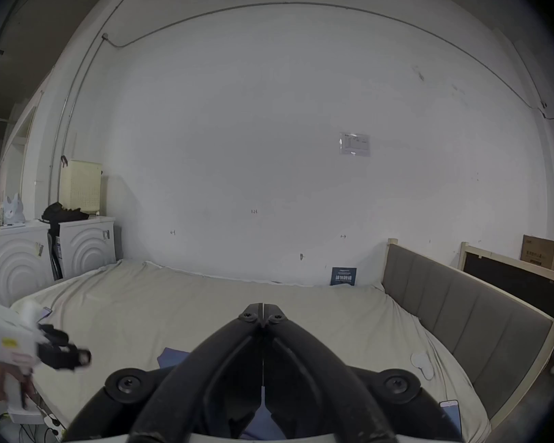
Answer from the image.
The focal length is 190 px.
Operator: How far into the scene is pixel (x=386, y=78), counting from the camera?
Robot: 113.4 centimetres
Operator: How far into the scene is pixel (x=303, y=337), counting from the camera?
Robot: 7.5 centimetres
Operator: How far into the scene is pixel (x=362, y=304), counting from the camera?
Robot: 91.7 centimetres
Operator: How far into the scene is pixel (x=293, y=135), counting from the camera?
Robot: 124.6 centimetres
Operator: How far into the scene is pixel (x=289, y=289), counting from the camera?
Robot: 114.8 centimetres
Operator: How far into the scene is pixel (x=255, y=190), counting from the camera?
Robot: 129.3 centimetres
Operator: Please compute the straight-line distance between pixel (x=362, y=304) and pixel (x=370, y=287).
Robot: 29.6 centimetres
